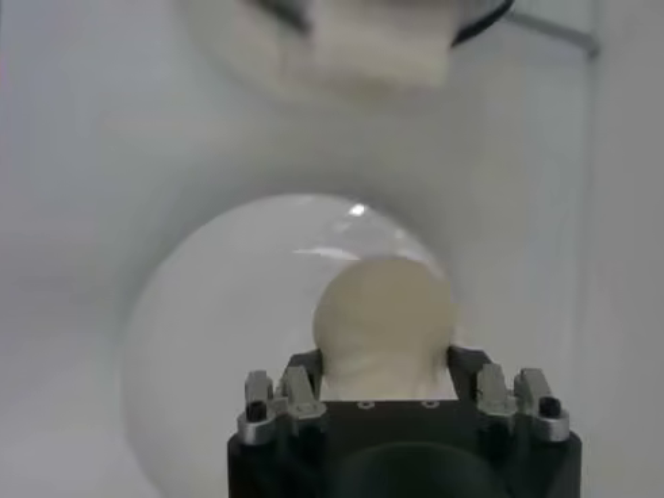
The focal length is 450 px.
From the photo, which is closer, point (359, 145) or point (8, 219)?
point (8, 219)

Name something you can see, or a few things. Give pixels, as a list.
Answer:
- bun (380, 315)

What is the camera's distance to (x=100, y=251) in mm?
390

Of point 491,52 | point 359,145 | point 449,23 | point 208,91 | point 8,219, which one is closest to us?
point 449,23

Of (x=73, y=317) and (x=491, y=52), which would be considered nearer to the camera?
(x=73, y=317)

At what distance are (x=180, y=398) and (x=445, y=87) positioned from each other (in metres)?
0.406

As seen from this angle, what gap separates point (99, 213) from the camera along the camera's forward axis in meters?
0.391

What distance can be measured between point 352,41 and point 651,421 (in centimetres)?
46.1

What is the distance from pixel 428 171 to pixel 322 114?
0.126m

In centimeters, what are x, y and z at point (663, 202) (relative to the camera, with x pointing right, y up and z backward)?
(34.7, 4.9, -44.0)

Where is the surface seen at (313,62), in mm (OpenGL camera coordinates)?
(-10, 101, -245)

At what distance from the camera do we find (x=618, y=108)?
50.0cm

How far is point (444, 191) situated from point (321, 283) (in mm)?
170

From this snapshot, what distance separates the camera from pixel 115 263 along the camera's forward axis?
393 mm

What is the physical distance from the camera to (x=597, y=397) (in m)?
0.489

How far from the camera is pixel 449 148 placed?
1.580 ft

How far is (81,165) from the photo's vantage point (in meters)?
0.388

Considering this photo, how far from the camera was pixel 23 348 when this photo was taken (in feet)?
1.227
